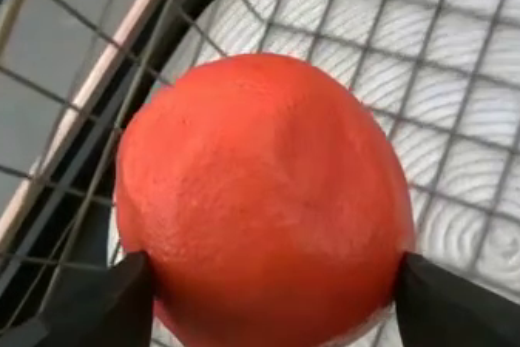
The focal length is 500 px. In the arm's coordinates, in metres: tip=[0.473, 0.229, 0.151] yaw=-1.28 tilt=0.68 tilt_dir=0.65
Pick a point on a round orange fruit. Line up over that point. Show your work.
Round orange fruit: pixel (264, 208)
Where the gripper would land: (275, 275)
Error right in the picture ≈ 0.003 m
Error up in the picture ≈ 0.010 m
Picture right, in the arm's axes = (cos(yaw), sin(yaw)) = (cos(-1.28), sin(-1.28)) = (0.287, -0.958)
Picture up, in the arm's axes = (-sin(yaw), cos(yaw)) = (0.958, 0.287)
Move = error right × picture right + error up × picture up = 0.003 × (0.287, -0.958) + 0.010 × (0.958, 0.287) = (0.010, 0.000) m
Target = tip + move = (0.473, 0.229) + (0.010, 0.000) = (0.483, 0.229) m
Distance to move = √(0.010² + 0.000²) = 0.010 m
Lined up to begin with (within 0.02 m)? 0.010 < 0.02, so yes
